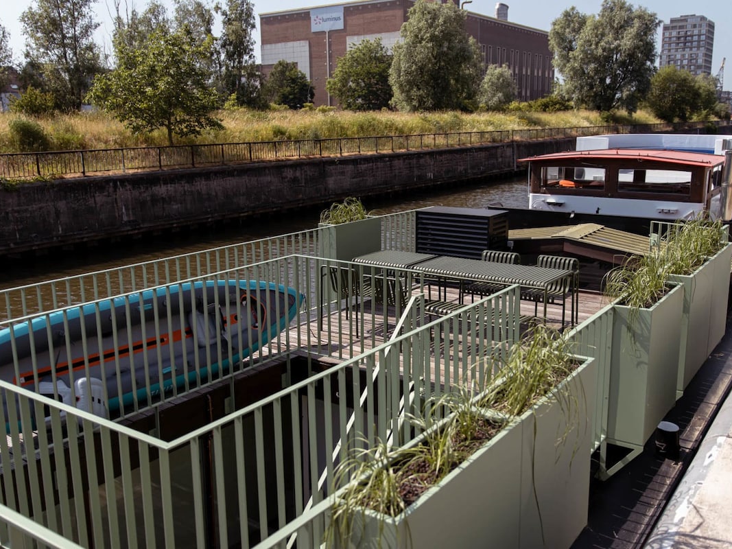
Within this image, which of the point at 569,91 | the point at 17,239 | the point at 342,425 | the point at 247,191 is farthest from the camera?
the point at 569,91

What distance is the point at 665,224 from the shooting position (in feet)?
35.0

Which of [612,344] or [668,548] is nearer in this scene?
[668,548]

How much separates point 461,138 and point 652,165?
32.2 meters

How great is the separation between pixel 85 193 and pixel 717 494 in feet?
69.2

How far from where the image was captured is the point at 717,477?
5.08 m

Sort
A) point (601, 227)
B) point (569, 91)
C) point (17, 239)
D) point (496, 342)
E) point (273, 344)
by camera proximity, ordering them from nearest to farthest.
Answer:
1. point (496, 342)
2. point (273, 344)
3. point (601, 227)
4. point (17, 239)
5. point (569, 91)

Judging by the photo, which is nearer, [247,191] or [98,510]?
[98,510]

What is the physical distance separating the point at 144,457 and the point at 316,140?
29934 mm

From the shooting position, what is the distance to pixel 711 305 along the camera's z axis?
26.7ft

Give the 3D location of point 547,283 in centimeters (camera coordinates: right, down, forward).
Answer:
(181, 9, 716)

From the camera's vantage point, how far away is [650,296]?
247 inches

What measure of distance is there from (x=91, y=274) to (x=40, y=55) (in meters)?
36.5

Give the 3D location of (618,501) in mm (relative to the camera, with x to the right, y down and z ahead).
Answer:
(1975, 1773, 5613)

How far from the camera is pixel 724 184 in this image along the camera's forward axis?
12.9 meters

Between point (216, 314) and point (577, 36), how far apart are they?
63473 mm

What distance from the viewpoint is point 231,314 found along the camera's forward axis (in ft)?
25.4

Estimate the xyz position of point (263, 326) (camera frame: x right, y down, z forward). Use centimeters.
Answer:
(-115, 59, 807)

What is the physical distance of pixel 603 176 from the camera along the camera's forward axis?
1290cm

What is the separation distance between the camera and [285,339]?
8.59 m

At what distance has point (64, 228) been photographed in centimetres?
2186

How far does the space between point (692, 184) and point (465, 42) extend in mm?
45174

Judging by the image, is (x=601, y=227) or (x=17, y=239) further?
(x=17, y=239)
